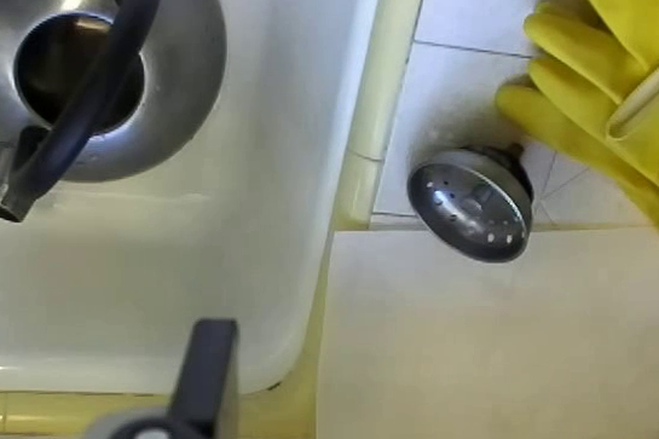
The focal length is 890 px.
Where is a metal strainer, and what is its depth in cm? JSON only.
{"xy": [468, 186], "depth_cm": 51.8}
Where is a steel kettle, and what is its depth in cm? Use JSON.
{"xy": [42, 7], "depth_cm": 52.1}
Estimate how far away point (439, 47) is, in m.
0.507
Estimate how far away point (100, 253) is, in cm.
68.5
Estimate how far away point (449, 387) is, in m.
0.632
